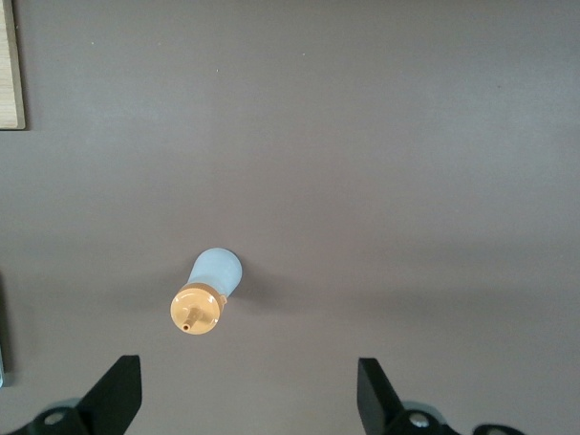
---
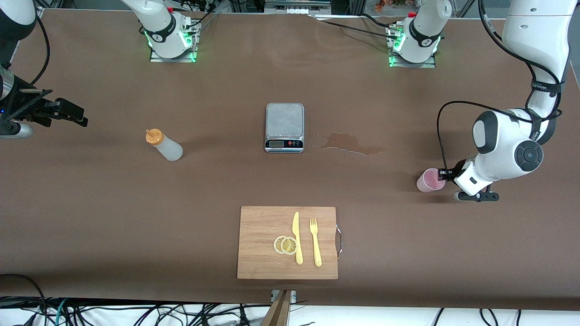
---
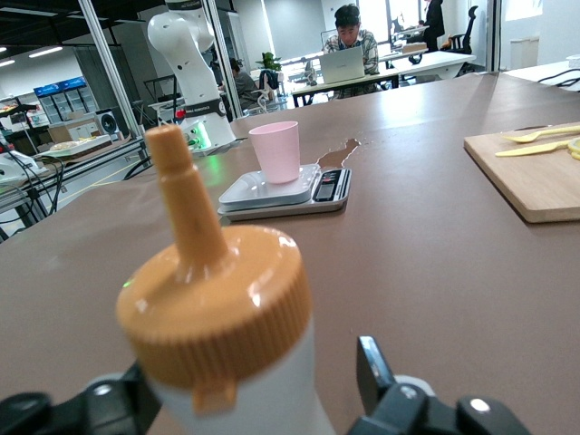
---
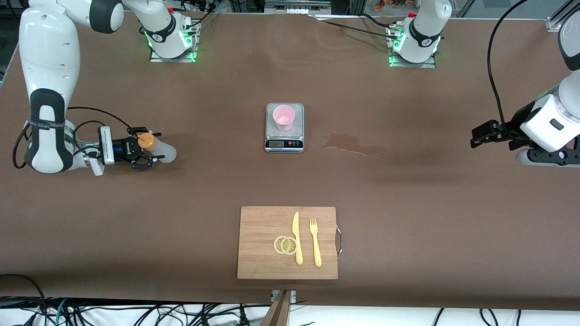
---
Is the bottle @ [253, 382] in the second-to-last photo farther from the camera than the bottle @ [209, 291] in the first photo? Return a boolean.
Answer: False
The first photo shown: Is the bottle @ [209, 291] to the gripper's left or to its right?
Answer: Left.
